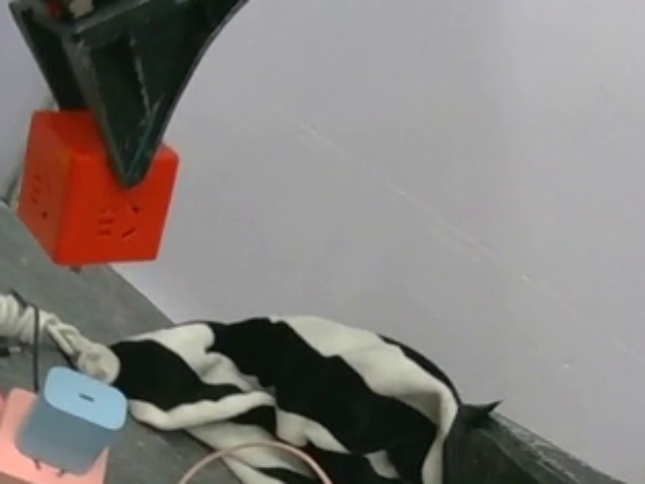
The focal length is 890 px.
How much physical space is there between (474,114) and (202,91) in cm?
28.7

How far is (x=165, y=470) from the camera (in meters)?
0.647

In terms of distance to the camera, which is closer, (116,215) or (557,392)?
(116,215)

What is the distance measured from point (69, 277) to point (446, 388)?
1.308 ft

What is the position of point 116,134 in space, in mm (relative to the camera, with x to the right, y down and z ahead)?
(-94, -48, 399)

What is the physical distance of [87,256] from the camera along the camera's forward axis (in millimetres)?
427

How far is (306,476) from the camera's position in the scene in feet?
2.268

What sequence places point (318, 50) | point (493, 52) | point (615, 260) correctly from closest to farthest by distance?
point (615, 260) → point (493, 52) → point (318, 50)

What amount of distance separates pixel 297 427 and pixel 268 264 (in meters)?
0.236

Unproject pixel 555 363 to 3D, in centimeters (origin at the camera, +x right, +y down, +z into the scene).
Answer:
(19.0, 10.3, 76.1)

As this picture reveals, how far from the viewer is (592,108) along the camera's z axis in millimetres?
766

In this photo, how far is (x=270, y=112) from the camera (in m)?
0.899

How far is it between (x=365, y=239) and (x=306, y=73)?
0.576ft

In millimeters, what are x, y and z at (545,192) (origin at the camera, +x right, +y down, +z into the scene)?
(182, -39, 779)

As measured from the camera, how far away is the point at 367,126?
2.797ft

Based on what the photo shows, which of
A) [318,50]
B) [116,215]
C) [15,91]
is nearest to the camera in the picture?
[116,215]

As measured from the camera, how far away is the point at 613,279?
74.9 centimetres

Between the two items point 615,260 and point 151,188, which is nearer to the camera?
point 151,188

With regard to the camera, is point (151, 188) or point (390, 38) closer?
point (151, 188)

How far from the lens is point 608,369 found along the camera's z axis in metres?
0.743

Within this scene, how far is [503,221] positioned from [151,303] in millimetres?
361

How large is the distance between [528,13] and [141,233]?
0.479 m

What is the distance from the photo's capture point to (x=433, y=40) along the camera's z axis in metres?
0.830
